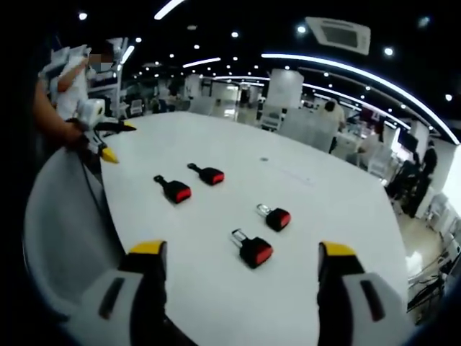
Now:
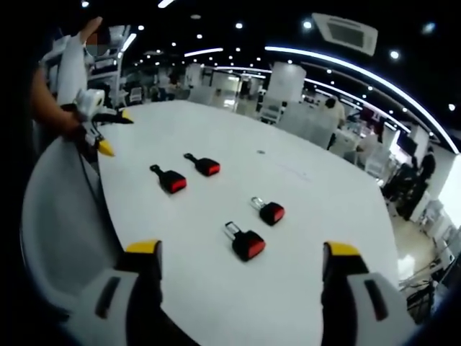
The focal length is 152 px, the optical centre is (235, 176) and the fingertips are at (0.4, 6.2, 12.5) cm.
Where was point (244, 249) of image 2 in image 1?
[252, 256]
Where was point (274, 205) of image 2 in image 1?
[280, 211]
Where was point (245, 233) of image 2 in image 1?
[253, 240]
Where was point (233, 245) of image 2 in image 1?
[241, 252]
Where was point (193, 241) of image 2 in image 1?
[199, 249]
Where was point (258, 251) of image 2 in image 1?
[265, 257]
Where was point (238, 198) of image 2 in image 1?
[244, 206]
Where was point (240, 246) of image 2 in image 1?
[247, 253]
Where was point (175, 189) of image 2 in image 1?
[180, 198]
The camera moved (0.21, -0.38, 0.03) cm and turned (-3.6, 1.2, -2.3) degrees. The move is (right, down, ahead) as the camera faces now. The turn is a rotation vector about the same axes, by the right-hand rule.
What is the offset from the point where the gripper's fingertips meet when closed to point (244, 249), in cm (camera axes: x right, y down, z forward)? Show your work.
Same point in image 1: (252, 256)
Lens distortion: small
Corrected for the turn = (252, 256) rotated by (3.6, -1.2, 2.3) degrees = (245, 245)
Parallax in y = 245 - 249 = -4 px, too small to triangulate
Depth by eye: about 23.9 cm
Right of the camera: about 1.6 cm
Down from the camera: about 12.4 cm
From the fingertips = (right, down, depth) - fingertips = (1.6, 12.4, 23.9) - (0.4, 6.2, 12.5) = (1.2, 6.2, 11.4) cm
If I closed now, would that point be between the fingertips? no
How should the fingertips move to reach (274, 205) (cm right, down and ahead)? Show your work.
Same point in image 1: (280, 211)
Lens distortion: small
Corrected for the turn = (280, 211) rotated by (3.6, -1.2, 2.3) degrees = (275, 203)
Parallax in y = 203 - 205 = -2 px, too small to triangulate
Depth by eye: about 33.7 cm
Right of the camera: about 9.0 cm
Down from the camera: about 6.7 cm
From the fingertips = (right, down, depth) - fingertips = (9.0, 6.7, 33.7) - (0.4, 6.2, 12.5) = (8.6, 0.5, 21.2) cm
If I closed now, would that point be between the fingertips? no
